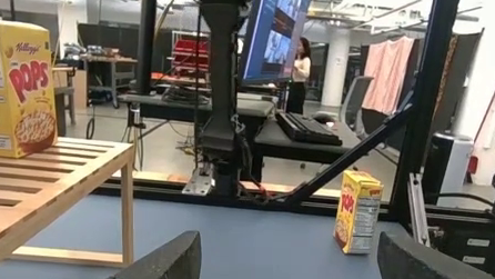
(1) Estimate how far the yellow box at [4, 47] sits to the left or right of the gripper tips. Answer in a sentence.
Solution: I need to move sideways to line up with the yellow box at [4, 47], and the move is 23.4 cm to the left.
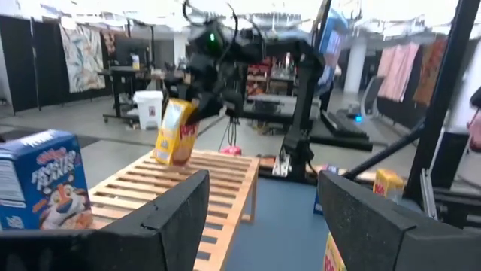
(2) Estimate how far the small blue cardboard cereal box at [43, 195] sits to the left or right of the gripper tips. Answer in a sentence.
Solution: I need to move sideways to line up with the small blue cardboard cereal box at [43, 195], and the move is 21.6 cm to the left.
